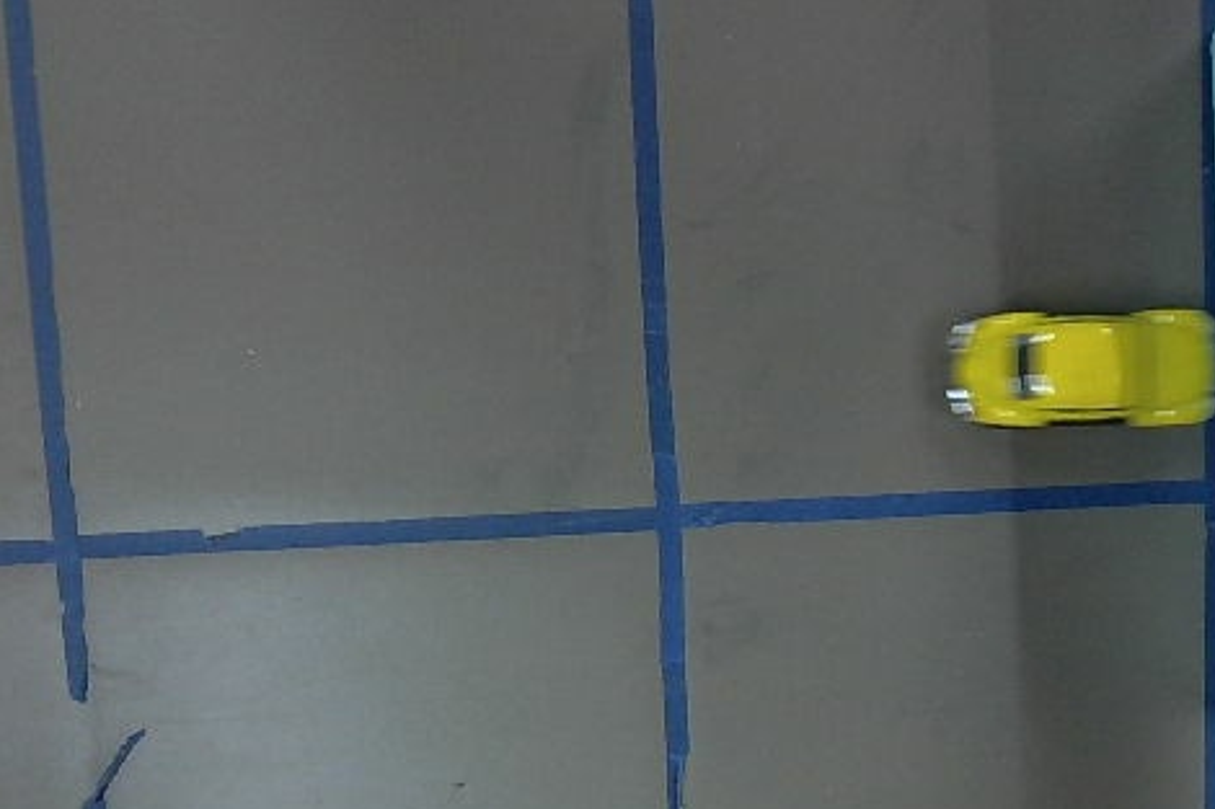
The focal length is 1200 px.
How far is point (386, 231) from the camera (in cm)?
48.9
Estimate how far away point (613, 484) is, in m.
0.507
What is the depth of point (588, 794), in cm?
52.2
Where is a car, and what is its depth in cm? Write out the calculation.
Pixel: (1141, 368)
Endpoints: (1081, 316), (1081, 422)
Apparent size = 422 - 316 = 106 px
Physical size ≈ 4.3 cm
Distance from the camera = focal length × physical size / apparent size = 1200 × 4.3 / 106 = 48.7 cm
